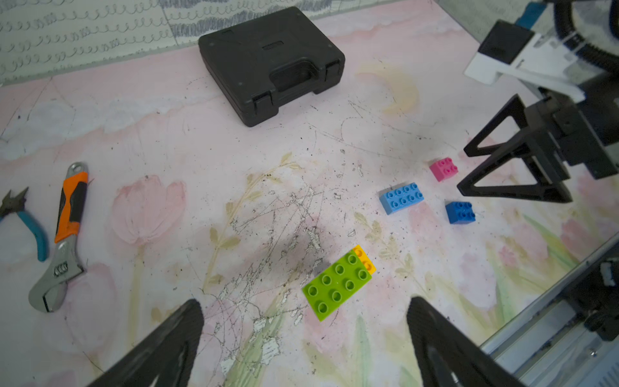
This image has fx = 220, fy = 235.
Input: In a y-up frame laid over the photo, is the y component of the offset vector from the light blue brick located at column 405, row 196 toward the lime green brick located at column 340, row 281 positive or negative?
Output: Negative.
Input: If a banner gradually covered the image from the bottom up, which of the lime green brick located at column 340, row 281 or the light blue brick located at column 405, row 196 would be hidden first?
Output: The lime green brick.
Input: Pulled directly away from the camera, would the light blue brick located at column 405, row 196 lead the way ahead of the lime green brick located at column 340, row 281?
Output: Yes.
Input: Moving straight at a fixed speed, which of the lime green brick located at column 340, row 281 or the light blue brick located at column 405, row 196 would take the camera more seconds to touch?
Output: The light blue brick.
